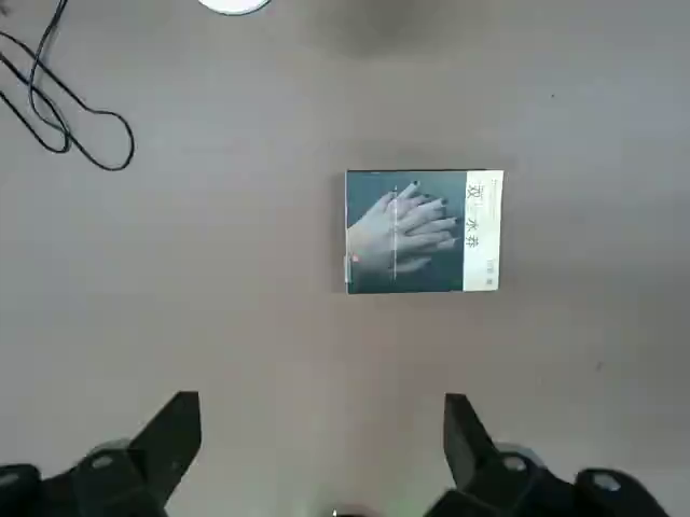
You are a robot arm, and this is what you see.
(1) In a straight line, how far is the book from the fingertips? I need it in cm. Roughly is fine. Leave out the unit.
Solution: 43
